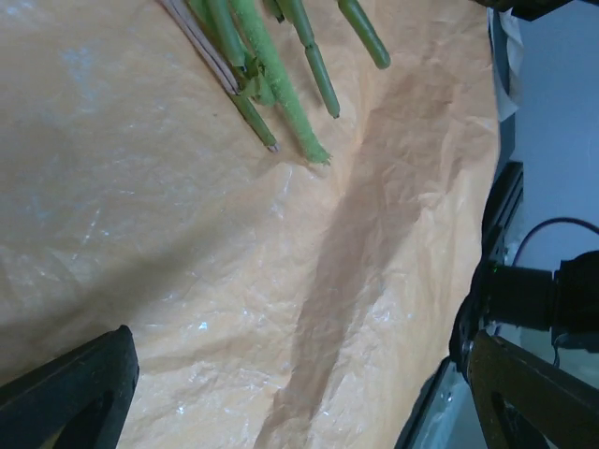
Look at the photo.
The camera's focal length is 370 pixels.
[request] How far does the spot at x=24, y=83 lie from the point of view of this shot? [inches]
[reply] 3
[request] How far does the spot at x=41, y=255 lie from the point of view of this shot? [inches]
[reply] 3
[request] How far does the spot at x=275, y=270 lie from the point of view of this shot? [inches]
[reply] 5
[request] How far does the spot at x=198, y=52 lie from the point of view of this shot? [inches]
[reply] 4
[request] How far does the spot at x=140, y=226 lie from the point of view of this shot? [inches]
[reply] 4
